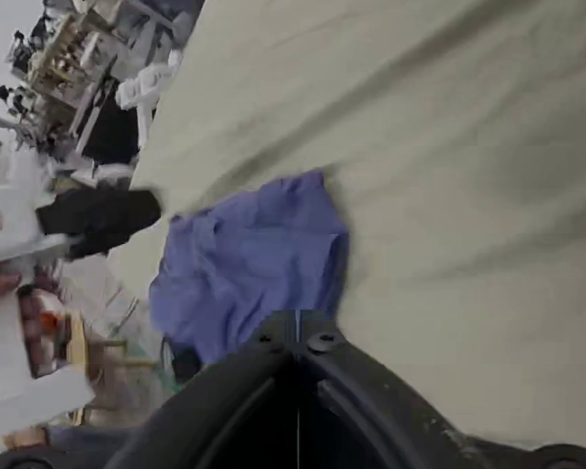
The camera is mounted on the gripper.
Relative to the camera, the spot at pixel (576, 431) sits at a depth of 189 mm.
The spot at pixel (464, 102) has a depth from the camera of 300 mm.
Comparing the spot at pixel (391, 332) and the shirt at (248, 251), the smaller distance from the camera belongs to the spot at pixel (391, 332).
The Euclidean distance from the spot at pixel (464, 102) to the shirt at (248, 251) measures 251 mm.
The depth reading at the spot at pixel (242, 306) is 381 mm.
